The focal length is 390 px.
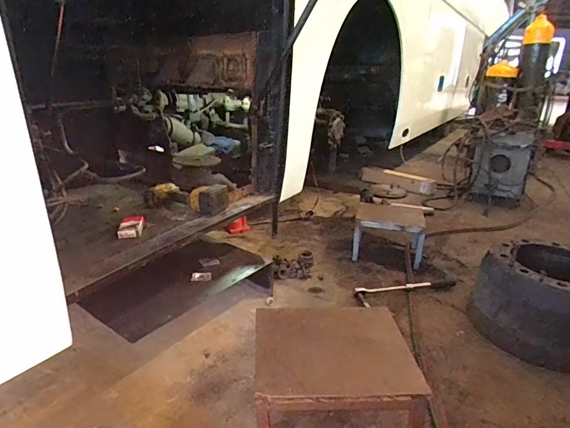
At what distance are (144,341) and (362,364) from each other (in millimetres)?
736

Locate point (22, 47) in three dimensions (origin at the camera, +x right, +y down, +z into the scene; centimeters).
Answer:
(-107.2, -67.9, 157.4)

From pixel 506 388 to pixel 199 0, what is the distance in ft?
5.36

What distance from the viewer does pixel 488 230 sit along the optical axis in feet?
6.77

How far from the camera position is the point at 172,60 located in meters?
1.55

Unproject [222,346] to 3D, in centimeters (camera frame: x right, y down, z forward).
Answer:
(-20.1, 42.7, 124.6)

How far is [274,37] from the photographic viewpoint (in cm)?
128.3

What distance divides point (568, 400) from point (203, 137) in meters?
2.04

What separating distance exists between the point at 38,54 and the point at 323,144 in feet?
4.59

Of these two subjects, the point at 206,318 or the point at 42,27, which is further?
the point at 42,27

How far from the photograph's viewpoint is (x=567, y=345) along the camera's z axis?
1.23 metres

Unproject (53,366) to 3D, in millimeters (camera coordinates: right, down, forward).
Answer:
(-671, 442, 1117)

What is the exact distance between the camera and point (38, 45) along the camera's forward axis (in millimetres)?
1600

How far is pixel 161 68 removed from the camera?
158.0 centimetres

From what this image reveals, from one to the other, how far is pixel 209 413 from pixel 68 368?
45.4 cm

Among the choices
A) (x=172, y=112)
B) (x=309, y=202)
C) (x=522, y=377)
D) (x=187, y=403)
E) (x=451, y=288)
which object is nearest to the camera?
(x=187, y=403)

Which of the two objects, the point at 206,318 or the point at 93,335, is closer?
the point at 93,335

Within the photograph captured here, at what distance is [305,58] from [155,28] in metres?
0.61

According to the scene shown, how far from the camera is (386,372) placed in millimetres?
837

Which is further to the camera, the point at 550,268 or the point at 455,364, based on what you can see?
the point at 550,268

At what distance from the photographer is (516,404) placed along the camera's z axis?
42.85 inches

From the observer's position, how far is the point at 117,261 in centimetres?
94.0

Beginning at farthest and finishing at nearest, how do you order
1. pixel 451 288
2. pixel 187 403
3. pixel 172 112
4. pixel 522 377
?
pixel 172 112 → pixel 451 288 → pixel 522 377 → pixel 187 403
